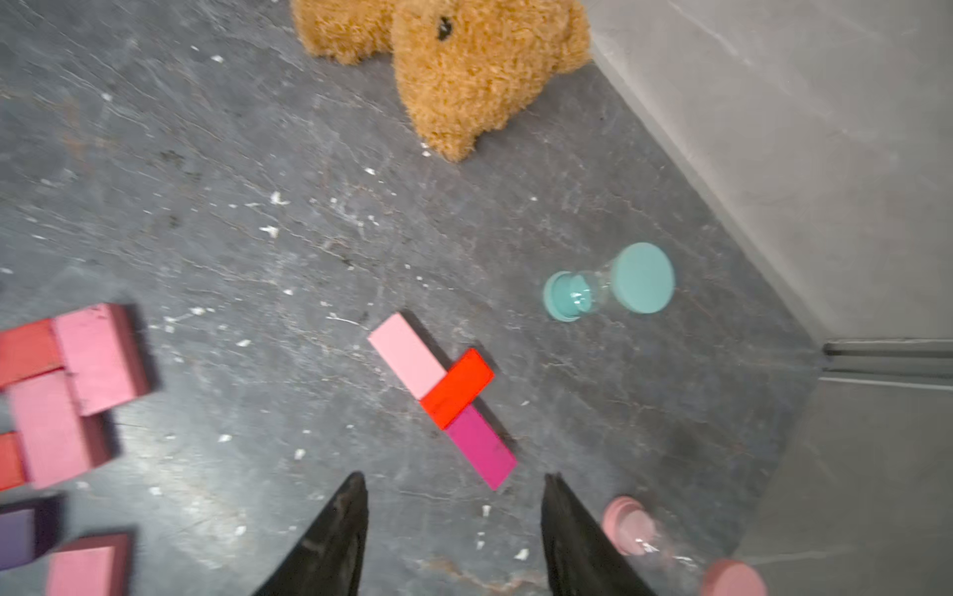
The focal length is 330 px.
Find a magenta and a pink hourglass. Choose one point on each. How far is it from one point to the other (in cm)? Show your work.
Magenta: at (480, 448), depth: about 26.1 cm
Pink hourglass: at (634, 526), depth: about 27.9 cm
Gap across the image: about 14.7 cm
Depth gap = 27.9 - 26.1 = 1.8 cm
Straight-line distance = sqrt(gap across the image^2 + depth gap^2) = sqrt(14.7^2 + 1.8^2) = 14.8 cm
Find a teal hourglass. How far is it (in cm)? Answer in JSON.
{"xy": [608, 286], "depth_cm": 22.9}
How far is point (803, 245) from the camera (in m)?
0.36
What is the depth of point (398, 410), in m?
0.26
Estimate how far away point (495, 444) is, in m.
0.26
